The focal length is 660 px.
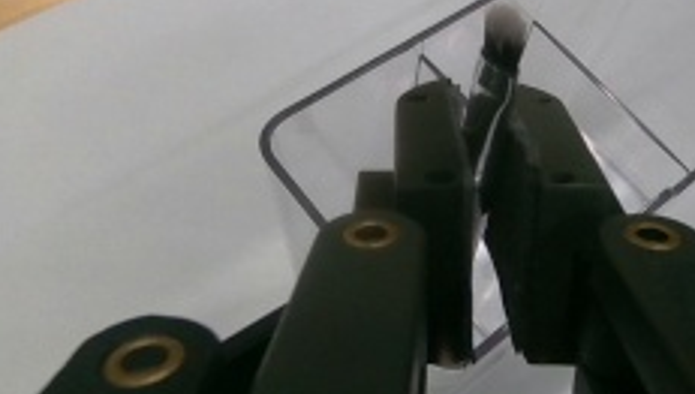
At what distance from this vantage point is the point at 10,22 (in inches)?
11.76

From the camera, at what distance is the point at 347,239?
0.265 feet

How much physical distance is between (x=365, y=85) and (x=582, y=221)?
0.068m

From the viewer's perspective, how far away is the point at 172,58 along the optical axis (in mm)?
266

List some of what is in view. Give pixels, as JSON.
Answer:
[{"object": "slim dark-handled brush", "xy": [497, 64]}]

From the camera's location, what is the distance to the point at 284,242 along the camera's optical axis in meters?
0.232

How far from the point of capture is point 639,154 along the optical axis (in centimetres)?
22.1

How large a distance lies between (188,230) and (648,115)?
0.546ft

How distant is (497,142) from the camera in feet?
0.345

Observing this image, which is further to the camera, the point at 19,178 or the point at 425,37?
the point at 19,178

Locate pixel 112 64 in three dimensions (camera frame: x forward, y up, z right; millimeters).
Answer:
(264, 51, -88)

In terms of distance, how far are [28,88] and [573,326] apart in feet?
0.764

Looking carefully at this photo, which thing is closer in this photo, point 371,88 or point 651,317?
point 651,317

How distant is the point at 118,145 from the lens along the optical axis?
248 millimetres

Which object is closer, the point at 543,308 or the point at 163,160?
the point at 543,308

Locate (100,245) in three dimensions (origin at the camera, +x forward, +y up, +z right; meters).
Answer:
(0.231, -0.016, -0.081)

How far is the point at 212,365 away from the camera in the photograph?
6.5 centimetres

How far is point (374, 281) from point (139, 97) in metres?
0.207
